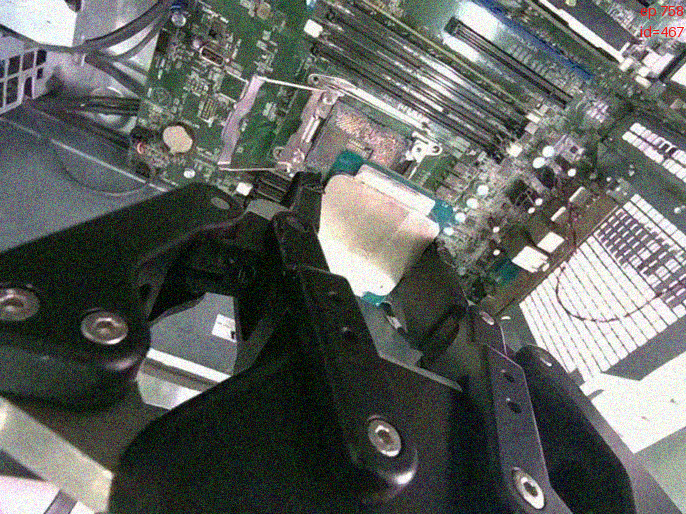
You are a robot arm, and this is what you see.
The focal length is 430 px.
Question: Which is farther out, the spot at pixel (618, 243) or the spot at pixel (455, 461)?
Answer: spot at pixel (618, 243)

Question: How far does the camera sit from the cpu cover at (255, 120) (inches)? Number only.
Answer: 11.3

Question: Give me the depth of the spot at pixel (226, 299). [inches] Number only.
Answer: 10.5

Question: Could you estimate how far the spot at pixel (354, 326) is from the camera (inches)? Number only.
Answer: 3.2

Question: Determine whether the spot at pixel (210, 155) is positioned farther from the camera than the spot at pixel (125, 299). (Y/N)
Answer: Y

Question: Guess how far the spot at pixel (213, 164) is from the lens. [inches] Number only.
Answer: 12.1

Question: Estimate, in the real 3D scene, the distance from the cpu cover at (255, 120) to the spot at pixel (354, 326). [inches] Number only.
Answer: 9.4

